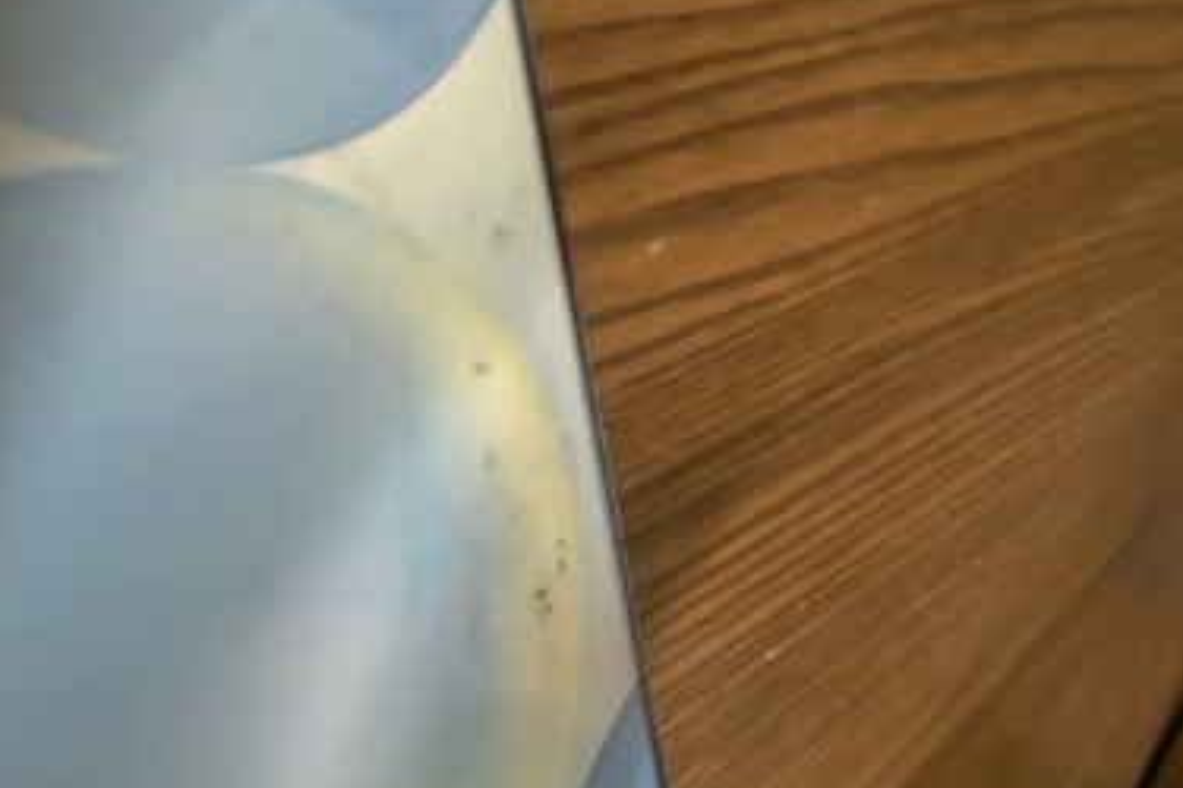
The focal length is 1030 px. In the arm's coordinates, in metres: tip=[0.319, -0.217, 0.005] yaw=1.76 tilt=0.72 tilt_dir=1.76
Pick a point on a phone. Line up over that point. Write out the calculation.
Phone: at (83, 439)
Going straight down, the gripper lands at: (529, 615)
Error right in the image ≈ -0.037 m
Error up in the image ≈ 0.037 m
Image right, in the arm's axes = (cos(yaw), sin(yaw)) = (cos(1.76), sin(1.76)) = (-0.188, 0.982)
Image up, in the arm's axes = (-sin(yaw), cos(yaw)) = (-0.982, -0.188)
Move = error right · image right + error up · image up = -0.037 · (-0.188, 0.982) + 0.037 · (-0.982, -0.188) = (-0.029, -0.043) m
Goal = tip + move = (0.319, -0.217) + (-0.029, -0.043) = (0.290, -0.260) m
Distance to move = √((-0.029)² + (-0.043)²) = 0.052 m
Lined up before moving (within 0.02 m)? 0.052 ≥ 0.02, so no
